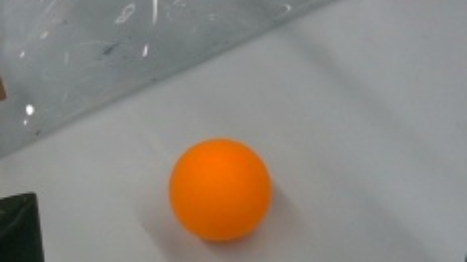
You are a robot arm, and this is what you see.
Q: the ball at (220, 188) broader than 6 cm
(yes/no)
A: no
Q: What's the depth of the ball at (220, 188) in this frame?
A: 15.5 cm
